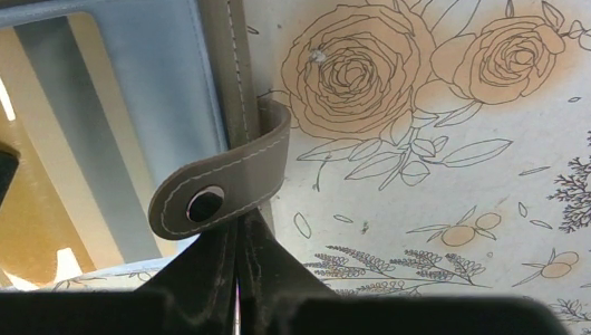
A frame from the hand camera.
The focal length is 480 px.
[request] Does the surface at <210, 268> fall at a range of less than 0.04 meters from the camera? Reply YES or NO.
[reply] NO
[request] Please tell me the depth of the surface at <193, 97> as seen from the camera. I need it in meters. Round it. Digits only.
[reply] 0.12
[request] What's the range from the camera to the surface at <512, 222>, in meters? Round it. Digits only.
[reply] 0.18
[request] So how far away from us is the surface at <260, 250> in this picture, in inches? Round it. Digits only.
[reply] 4
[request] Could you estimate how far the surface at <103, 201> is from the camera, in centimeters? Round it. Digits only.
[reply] 14
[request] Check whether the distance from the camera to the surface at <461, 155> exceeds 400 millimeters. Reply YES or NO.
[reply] NO
